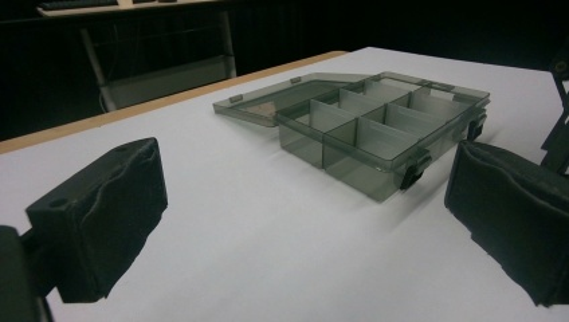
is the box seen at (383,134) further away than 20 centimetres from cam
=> yep
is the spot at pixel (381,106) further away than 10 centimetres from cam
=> yep
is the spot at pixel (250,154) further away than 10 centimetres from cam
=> yep
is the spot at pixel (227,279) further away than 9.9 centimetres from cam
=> yep
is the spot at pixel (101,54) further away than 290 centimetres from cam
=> nope
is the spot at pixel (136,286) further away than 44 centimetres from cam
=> nope
